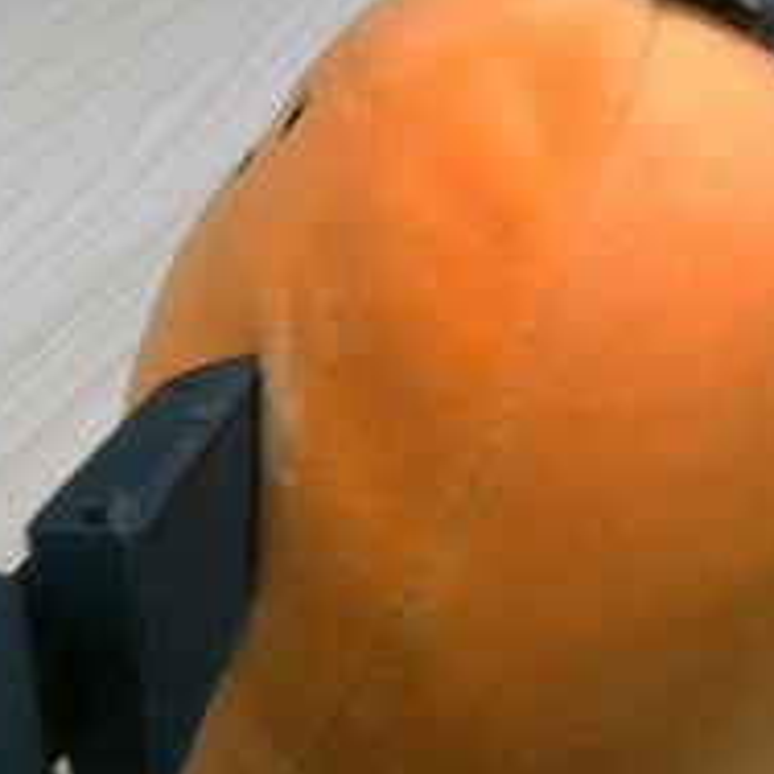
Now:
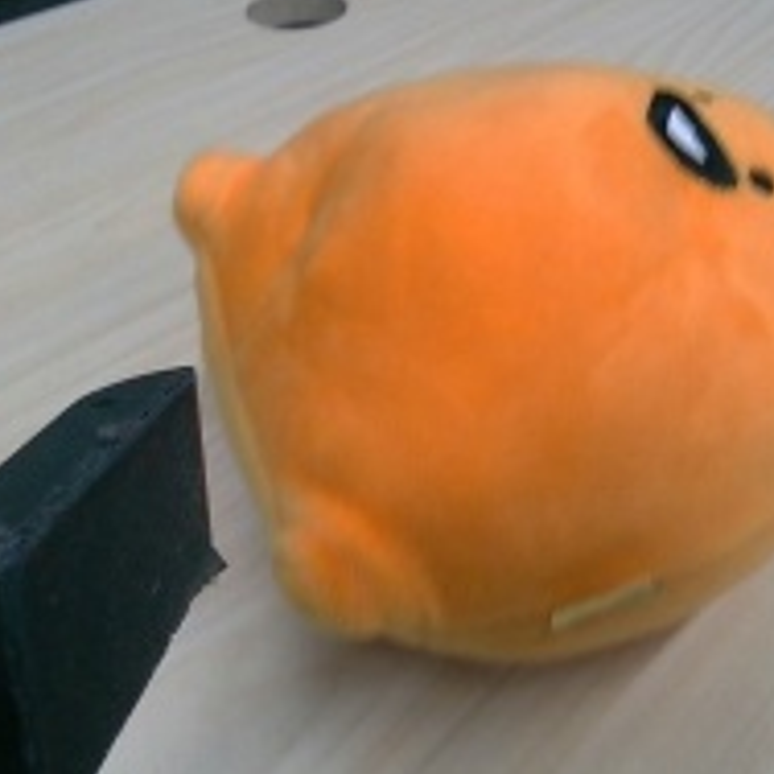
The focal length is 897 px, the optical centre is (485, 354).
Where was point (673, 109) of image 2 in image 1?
moved
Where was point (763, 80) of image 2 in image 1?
hidden
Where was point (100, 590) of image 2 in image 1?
on the gripper
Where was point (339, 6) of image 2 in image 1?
out of view
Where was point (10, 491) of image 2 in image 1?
on the gripper
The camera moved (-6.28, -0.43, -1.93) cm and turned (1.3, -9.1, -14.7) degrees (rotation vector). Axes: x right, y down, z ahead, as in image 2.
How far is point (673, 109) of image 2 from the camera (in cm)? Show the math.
Same point in image 1: it moved, so can't triangulate
Depth by eye ≈ 16.8 cm
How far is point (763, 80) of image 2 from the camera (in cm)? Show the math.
Same point in image 1: hidden, so can't triangulate
Depth by eye ≈ 38.8 cm
